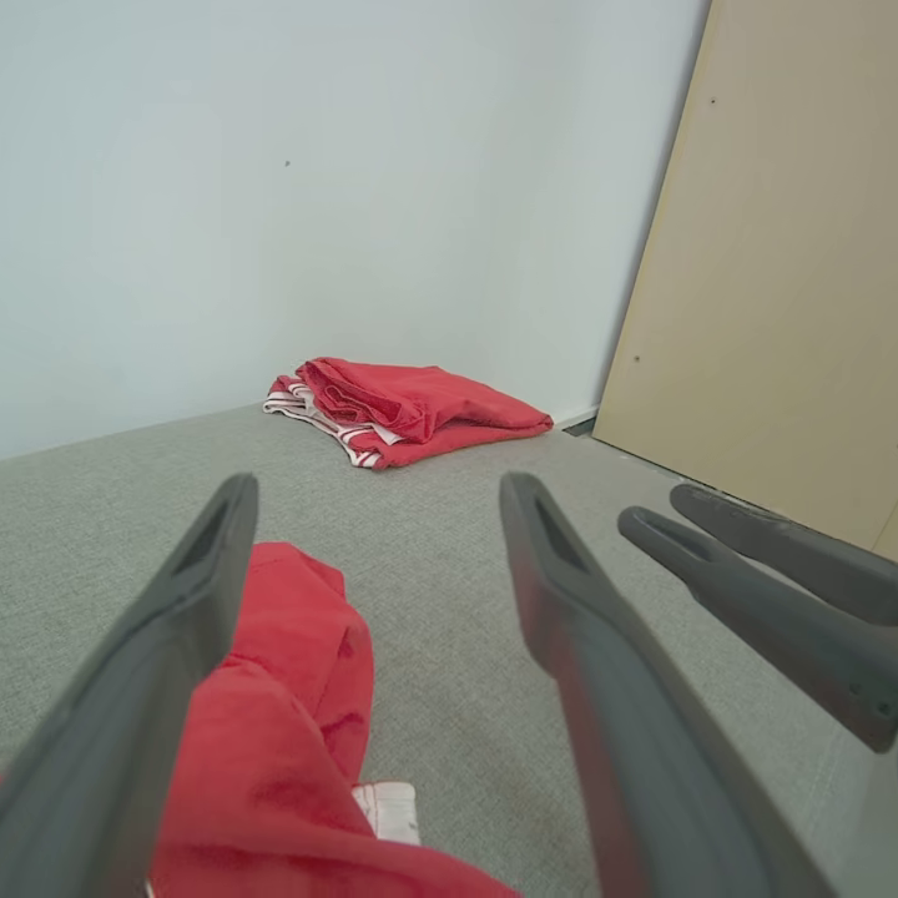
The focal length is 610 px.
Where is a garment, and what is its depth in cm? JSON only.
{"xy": [405, 413], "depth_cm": 46.6}
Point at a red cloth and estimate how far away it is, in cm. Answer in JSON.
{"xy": [262, 825], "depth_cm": 14.2}
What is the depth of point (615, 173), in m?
1.089
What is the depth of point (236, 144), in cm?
60.0
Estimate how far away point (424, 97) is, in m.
0.736
